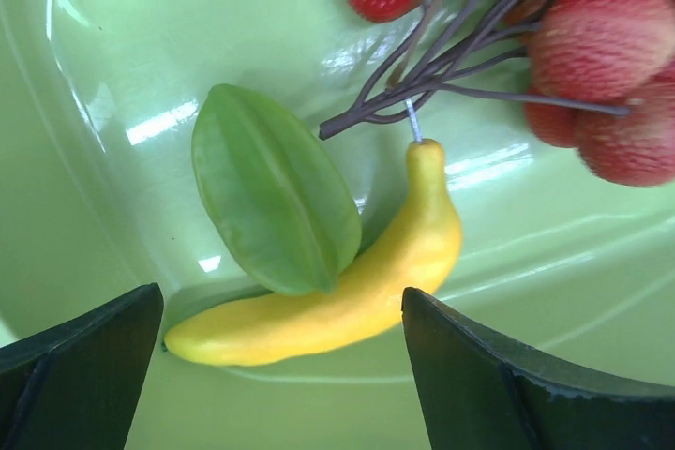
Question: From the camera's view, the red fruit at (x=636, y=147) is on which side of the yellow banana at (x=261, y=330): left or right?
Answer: Right

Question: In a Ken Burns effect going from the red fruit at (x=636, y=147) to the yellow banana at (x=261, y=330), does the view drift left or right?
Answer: Left

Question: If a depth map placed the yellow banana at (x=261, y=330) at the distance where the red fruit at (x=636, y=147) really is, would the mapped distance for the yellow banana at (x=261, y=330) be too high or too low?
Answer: Too low

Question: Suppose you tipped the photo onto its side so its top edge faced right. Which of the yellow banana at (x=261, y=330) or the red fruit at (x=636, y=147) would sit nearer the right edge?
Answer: The red fruit

